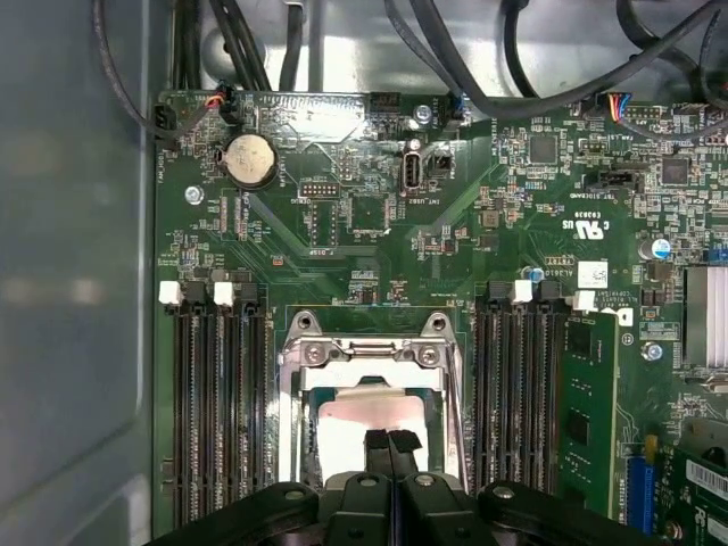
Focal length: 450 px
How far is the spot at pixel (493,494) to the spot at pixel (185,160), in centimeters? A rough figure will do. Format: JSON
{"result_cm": 17}
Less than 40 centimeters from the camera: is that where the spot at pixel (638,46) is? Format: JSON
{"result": true}
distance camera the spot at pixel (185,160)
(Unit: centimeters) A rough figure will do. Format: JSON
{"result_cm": 19}
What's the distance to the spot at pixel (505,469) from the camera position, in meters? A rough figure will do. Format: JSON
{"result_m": 0.19}
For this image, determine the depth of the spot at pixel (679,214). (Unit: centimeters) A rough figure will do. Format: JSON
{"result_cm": 19}
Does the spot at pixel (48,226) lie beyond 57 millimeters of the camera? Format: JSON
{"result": true}
